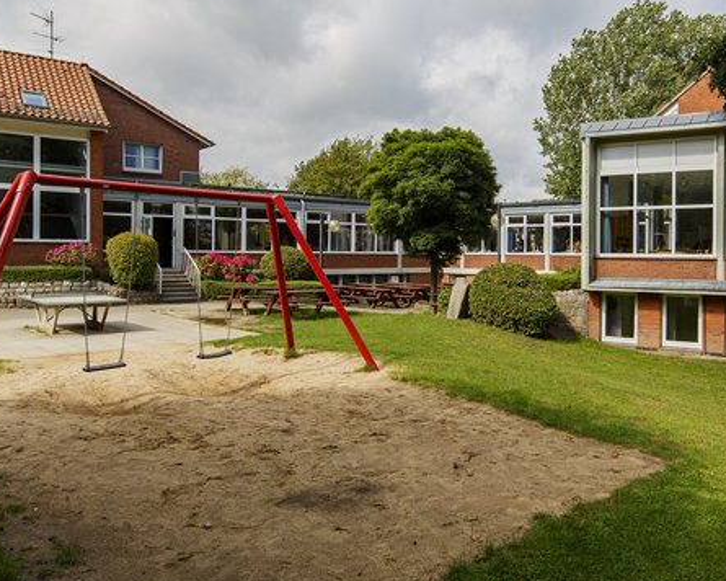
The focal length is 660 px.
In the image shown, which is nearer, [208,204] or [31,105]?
[31,105]

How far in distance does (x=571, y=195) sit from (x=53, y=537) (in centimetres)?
4428

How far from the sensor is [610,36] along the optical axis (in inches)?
1715

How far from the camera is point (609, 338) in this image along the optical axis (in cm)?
1983

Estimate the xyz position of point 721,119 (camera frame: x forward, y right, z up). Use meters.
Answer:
(17.60, 9.86, 4.68)

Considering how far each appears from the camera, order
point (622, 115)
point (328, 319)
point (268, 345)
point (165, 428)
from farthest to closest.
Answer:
point (622, 115)
point (328, 319)
point (268, 345)
point (165, 428)

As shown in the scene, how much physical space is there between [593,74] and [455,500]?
44.9 meters

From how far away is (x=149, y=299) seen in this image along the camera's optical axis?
78.8 feet

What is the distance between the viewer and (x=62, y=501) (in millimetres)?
5461

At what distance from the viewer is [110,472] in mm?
6172

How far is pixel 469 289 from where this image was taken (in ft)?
67.0

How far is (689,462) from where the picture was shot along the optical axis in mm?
6808

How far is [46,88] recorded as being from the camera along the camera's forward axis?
26.5 meters

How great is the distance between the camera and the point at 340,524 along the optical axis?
5058 millimetres

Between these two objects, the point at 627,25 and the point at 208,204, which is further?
the point at 627,25

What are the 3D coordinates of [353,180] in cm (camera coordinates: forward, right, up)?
(5365, -77, 901)

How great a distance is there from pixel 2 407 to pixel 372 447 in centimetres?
494

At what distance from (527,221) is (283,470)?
3208 cm

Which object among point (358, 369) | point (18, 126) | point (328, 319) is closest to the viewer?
point (358, 369)

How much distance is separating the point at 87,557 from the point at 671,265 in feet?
59.3

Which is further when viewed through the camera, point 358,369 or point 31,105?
point 31,105

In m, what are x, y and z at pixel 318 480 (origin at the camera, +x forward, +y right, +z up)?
(6.06, -0.39, -1.71)

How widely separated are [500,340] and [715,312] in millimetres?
6327
